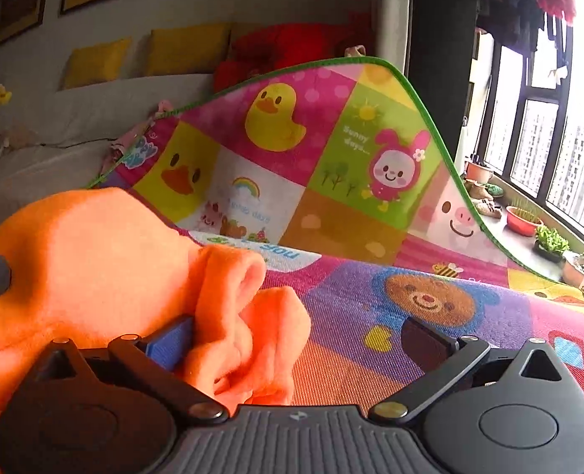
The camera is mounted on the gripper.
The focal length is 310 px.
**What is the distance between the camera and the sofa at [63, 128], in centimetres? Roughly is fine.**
114cm.

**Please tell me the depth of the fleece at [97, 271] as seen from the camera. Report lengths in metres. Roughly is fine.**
0.10m.

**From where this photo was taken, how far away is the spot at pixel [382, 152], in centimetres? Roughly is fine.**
47cm.

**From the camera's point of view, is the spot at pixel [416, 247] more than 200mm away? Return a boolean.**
True

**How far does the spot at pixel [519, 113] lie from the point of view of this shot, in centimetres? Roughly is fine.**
233cm.

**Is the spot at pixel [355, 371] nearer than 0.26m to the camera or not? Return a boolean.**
True

